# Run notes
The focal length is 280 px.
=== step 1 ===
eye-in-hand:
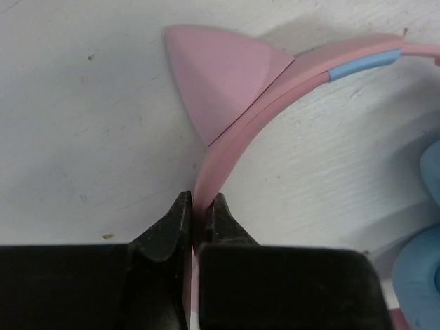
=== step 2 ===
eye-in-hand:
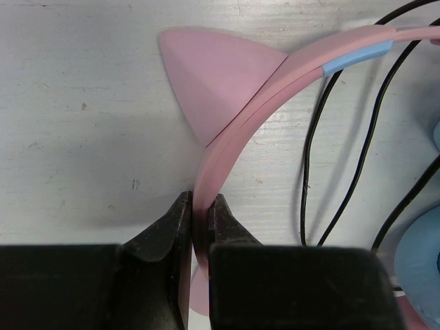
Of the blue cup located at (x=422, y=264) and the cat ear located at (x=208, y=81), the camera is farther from the blue cup.
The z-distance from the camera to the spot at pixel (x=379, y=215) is 17.7 cm.
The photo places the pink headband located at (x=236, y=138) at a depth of 10.7 cm.
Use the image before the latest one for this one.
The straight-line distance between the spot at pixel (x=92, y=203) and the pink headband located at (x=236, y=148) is 9.5 cm.
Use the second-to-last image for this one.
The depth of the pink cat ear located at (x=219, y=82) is 10.5 cm.
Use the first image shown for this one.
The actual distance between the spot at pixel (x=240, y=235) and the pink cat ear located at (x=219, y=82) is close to 5.7 cm.
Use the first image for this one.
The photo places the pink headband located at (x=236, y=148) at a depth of 10.9 cm.
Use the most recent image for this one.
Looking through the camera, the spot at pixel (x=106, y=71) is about 11.7 cm away.
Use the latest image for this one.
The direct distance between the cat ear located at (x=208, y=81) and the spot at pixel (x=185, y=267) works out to 6.9 cm.
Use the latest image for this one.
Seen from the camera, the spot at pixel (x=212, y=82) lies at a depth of 10.6 cm.
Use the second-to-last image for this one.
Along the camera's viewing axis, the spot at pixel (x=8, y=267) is 3.1 cm out.
